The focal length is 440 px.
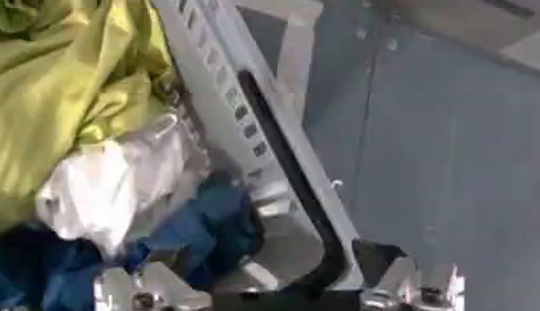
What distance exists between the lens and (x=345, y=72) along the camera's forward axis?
61.7 cm

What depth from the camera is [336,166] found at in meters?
0.59

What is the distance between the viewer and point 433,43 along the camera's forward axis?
0.68 metres

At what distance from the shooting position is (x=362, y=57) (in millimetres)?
629

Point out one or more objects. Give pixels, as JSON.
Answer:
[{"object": "grey laundry basket", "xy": [231, 61]}]

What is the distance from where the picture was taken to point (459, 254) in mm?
637

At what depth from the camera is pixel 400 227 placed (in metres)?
0.62

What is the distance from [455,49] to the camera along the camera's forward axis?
68.7cm

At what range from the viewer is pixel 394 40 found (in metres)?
0.66
